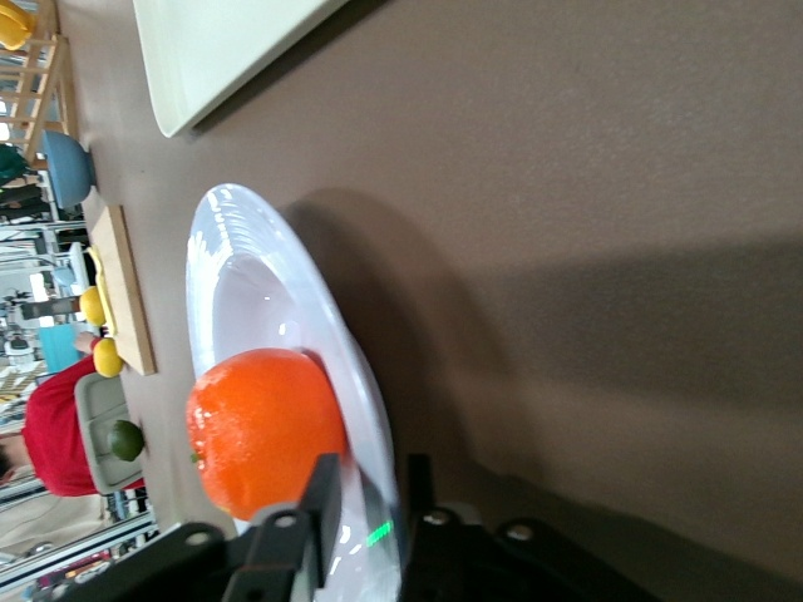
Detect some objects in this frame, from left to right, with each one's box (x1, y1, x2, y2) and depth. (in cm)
1. wooden dish rack: [0, 0, 78, 169]; 85.3 cm
2. blue bowl: [43, 130, 97, 209]; 81.3 cm
3. gray tray: [75, 374, 142, 494]; 164.4 cm
4. yellow lemon: [79, 286, 107, 326]; 95.0 cm
5. yellow banana: [88, 246, 117, 337]; 87.4 cm
6. wooden cutting board: [89, 206, 157, 375]; 70.6 cm
7. yellow lemon: [93, 337, 123, 378]; 98.2 cm
8. green avocado: [108, 420, 144, 462]; 100.7 cm
9. white rectangular tray: [134, 0, 348, 138]; 28.3 cm
10. orange tomato: [186, 349, 348, 520]; 17.0 cm

